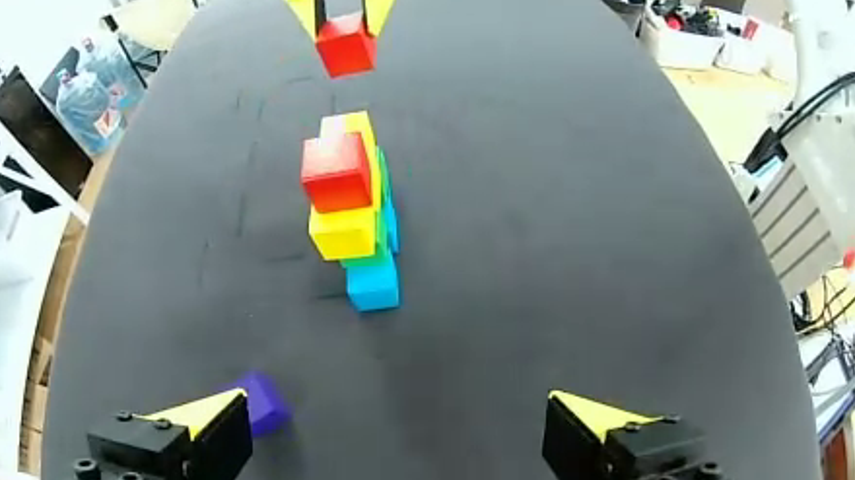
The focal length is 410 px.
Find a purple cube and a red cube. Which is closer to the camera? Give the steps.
Purple cube: at (267, 409), depth ≈ 23.0 cm
Red cube: at (335, 175), depth ≈ 19.8 cm
Comparison: 19.8 < 23.0
Answer: red cube
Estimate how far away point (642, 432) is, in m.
0.067
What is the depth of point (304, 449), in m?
0.241
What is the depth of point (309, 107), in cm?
40.6
